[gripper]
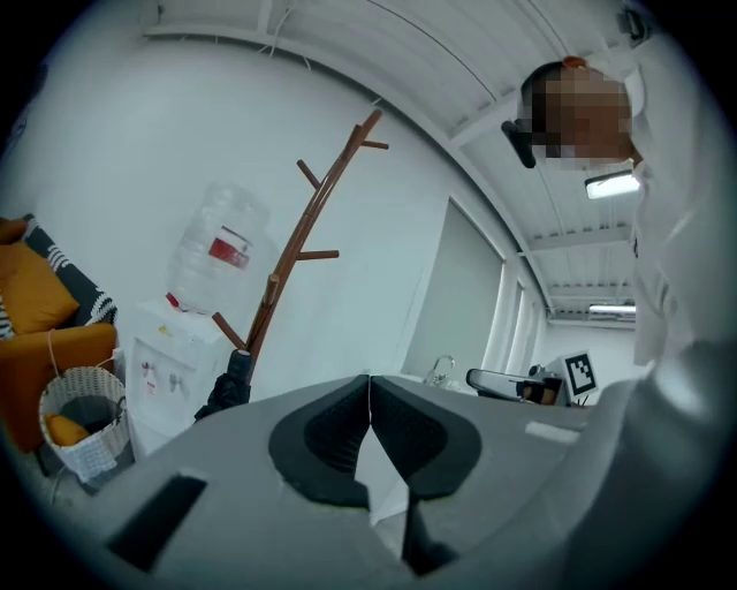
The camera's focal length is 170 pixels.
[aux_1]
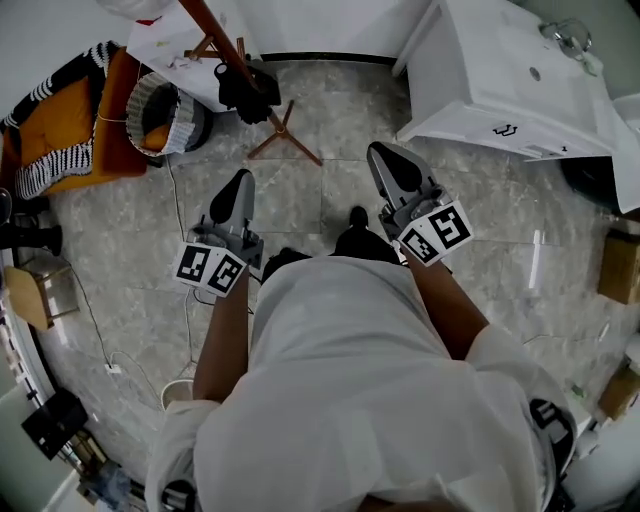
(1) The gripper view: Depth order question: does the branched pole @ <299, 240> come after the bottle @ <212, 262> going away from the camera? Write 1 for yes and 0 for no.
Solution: 0
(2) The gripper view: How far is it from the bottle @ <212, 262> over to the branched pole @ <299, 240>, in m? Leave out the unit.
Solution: 0.36
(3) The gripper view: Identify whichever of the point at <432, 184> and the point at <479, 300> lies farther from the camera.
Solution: point at <479, 300>
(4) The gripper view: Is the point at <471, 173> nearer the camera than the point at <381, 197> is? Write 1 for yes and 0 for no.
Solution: 0
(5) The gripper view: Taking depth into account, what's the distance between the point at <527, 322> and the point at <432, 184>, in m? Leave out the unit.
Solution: 3.00
